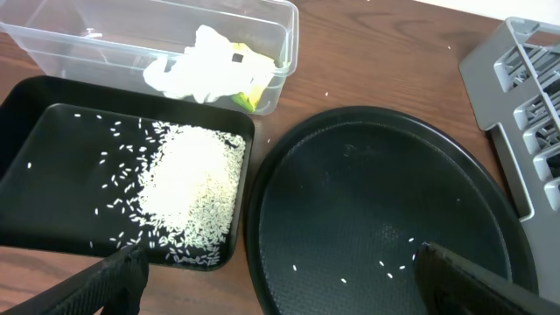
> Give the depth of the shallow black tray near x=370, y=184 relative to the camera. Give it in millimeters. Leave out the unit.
381
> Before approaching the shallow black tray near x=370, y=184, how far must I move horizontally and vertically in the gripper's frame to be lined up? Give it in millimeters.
right: 119; down: 127
